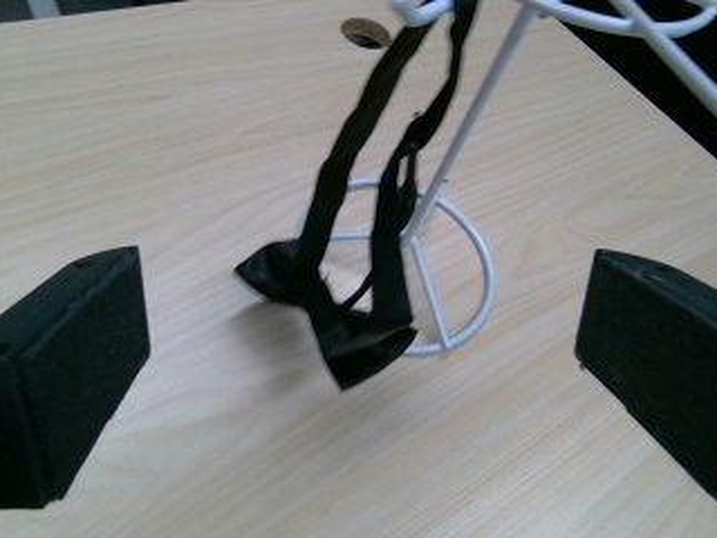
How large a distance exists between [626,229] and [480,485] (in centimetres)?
25.6

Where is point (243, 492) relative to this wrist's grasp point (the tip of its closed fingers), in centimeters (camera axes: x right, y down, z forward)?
(-6.0, 10.8, 12.4)

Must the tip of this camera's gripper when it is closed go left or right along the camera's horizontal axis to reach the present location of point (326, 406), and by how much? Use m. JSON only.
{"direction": "left", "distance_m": 0.021}

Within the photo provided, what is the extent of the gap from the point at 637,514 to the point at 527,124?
0.320 meters

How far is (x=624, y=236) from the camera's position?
403 mm

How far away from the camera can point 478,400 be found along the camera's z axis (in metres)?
0.295

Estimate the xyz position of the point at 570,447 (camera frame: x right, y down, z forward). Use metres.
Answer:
(0.125, 0.105, 0.294)

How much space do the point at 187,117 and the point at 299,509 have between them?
0.924 ft

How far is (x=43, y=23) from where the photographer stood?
0.377 m

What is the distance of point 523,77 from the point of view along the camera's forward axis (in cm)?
49.4

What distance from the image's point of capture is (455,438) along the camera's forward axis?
0.278 m

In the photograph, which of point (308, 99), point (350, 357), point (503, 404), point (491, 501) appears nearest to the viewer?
point (350, 357)

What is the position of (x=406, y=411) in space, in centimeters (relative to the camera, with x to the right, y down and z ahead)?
(2.7, 8.1, 27.9)

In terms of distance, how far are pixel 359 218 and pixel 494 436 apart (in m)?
0.165

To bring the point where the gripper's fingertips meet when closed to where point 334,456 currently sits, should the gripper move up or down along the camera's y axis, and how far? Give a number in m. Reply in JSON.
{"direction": "down", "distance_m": 0.097}

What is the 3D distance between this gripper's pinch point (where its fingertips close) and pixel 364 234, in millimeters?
226

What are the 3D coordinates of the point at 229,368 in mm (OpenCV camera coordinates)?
(-72, 56, 267)

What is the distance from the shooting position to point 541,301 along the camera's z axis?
0.347 meters

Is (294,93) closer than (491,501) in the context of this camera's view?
No

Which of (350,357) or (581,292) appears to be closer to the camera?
(350,357)

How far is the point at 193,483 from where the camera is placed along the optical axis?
0.232m

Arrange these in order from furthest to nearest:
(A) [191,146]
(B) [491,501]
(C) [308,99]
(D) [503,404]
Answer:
(C) [308,99] → (A) [191,146] → (D) [503,404] → (B) [491,501]

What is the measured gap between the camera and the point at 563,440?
29.5 cm

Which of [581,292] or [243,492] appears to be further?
[581,292]

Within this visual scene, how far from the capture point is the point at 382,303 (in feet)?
0.701

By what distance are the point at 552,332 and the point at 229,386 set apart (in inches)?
8.43

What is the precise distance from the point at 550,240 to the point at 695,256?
0.134m
